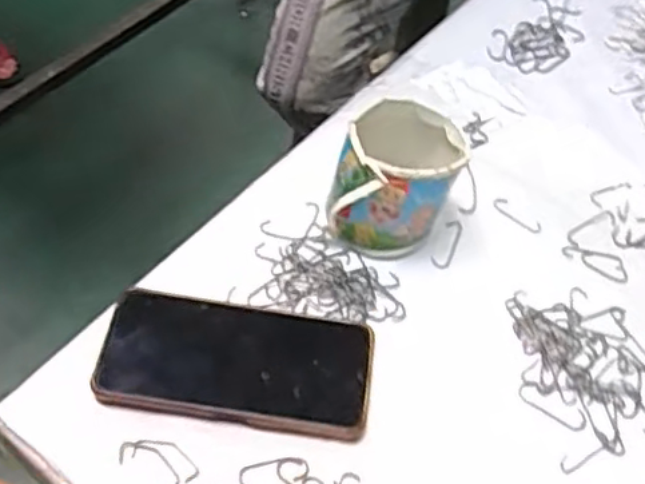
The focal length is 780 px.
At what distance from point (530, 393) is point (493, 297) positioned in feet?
0.239

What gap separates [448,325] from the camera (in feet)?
1.725

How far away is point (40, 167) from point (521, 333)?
1.402 m

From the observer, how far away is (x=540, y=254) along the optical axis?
0.569 metres

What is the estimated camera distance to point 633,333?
53.4 centimetres

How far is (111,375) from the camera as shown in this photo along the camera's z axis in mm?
475

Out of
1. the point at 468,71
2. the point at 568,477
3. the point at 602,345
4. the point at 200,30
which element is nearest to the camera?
the point at 568,477

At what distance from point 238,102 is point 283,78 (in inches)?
28.49

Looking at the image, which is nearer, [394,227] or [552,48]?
[394,227]

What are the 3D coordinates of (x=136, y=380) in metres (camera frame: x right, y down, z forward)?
(-0.114, 0.085, 0.472)

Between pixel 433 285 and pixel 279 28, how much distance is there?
66.0cm

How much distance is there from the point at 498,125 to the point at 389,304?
0.681 feet

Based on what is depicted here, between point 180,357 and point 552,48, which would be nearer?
point 180,357

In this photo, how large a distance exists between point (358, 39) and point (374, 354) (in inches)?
27.14

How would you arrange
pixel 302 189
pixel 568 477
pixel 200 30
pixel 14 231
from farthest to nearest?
1. pixel 200 30
2. pixel 14 231
3. pixel 302 189
4. pixel 568 477

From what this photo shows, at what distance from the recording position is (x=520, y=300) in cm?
54.1

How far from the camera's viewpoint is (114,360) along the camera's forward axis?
0.480 metres

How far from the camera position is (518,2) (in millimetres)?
748

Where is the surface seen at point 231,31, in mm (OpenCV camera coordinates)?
(-248, -574, 2112)

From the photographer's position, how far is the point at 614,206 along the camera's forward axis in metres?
0.600

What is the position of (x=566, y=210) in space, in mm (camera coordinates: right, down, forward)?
(186, -24, 595)

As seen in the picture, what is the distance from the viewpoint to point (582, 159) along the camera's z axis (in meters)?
0.628
